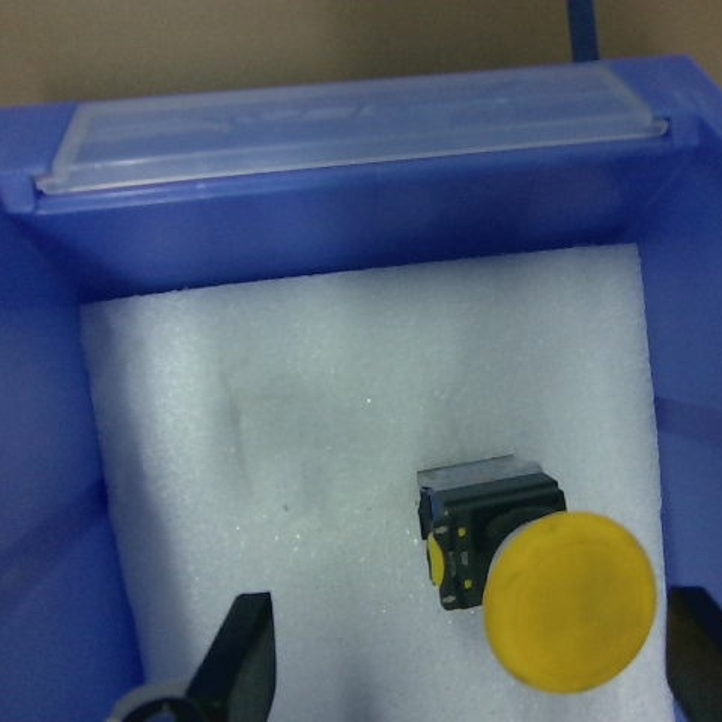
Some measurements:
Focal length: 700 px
- the yellow button at (569, 593) z distance from camera: 6 inches
- the yellow button at (569, 593) left or right of hand: right
